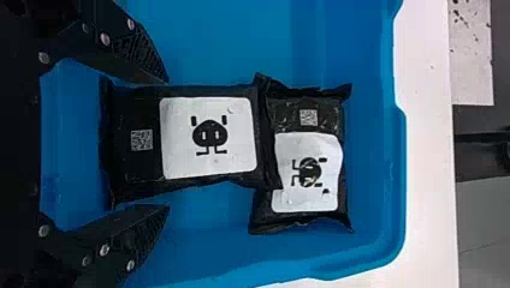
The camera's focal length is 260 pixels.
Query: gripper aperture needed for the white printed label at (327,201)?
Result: It's about 51 millimetres across.
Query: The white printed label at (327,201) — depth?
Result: Roughly 222 millimetres from the viewpoint.
